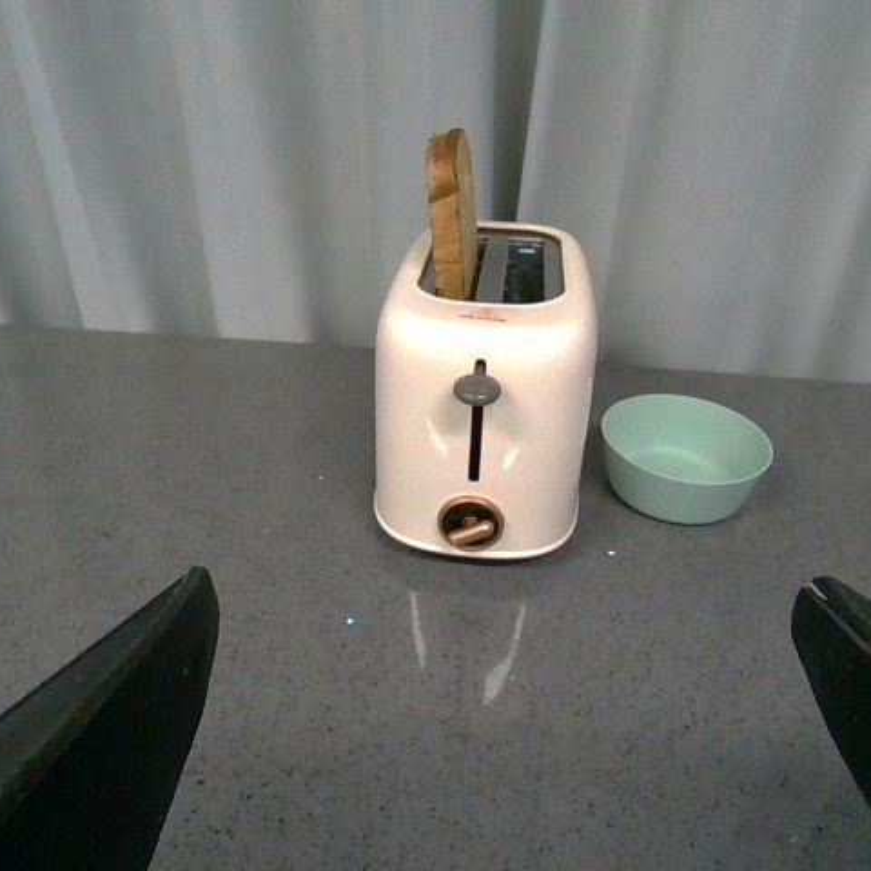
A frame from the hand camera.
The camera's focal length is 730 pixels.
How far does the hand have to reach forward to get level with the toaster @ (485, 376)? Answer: Looks like 10.2 in.
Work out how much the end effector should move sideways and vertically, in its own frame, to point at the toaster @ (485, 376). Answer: Move the gripper 0.7 in right and 3.3 in down.
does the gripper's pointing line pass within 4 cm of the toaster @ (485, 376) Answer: no
